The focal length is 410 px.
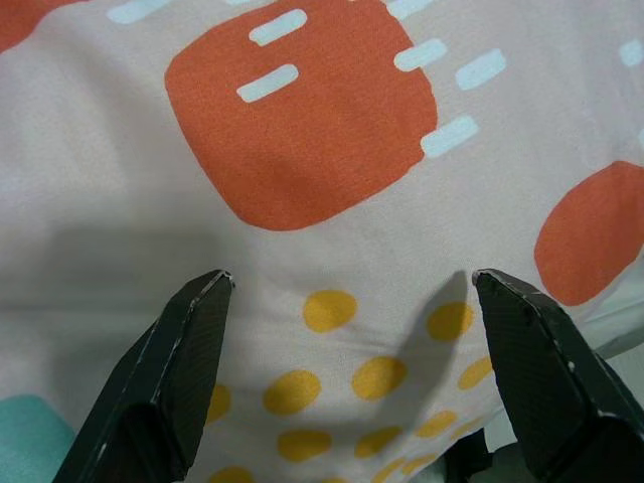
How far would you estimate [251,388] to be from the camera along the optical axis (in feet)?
0.40

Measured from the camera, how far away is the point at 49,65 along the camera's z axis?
0.341 feet

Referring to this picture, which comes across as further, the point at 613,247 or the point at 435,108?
the point at 613,247

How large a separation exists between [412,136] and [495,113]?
0.03 metres

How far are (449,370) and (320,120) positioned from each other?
0.09 m

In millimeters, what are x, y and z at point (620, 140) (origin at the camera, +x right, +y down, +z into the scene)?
(95, -32, 133)

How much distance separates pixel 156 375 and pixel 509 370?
73 mm

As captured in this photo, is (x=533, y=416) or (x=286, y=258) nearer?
(x=533, y=416)

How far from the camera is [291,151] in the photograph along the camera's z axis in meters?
0.11

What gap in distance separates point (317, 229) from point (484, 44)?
0.07 meters

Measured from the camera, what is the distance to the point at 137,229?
0.11 meters

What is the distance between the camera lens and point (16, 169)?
102mm

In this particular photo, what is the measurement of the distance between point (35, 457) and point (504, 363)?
0.410ft

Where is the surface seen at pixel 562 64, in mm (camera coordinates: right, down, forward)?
(72, -53, 124)

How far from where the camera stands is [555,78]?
123 mm

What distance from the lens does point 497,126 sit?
0.12m

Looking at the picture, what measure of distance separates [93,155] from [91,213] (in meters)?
0.01

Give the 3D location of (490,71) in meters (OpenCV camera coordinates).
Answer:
(0.047, -0.048, 0.116)

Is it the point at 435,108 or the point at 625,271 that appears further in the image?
the point at 625,271

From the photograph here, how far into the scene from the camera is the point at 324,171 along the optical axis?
0.359 ft

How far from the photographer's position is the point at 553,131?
0.401 ft

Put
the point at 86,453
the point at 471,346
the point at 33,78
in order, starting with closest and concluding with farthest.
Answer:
the point at 86,453, the point at 33,78, the point at 471,346

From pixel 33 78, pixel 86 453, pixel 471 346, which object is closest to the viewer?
pixel 86 453
